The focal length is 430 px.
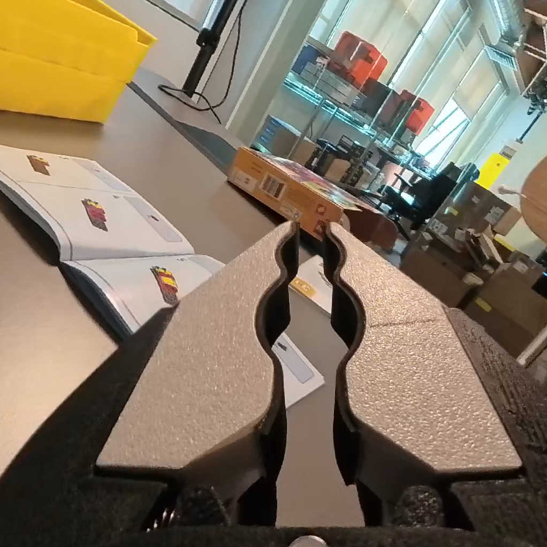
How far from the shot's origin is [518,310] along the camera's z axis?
2.495 m

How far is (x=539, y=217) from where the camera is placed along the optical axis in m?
0.359

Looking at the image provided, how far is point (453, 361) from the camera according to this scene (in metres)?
0.080

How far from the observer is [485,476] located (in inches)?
2.41

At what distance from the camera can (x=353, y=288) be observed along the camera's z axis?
10.1 centimetres

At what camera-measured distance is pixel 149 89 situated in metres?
0.720

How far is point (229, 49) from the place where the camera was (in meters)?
3.501

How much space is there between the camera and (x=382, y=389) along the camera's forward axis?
0.248 feet

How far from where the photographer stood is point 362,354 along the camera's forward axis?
0.083m
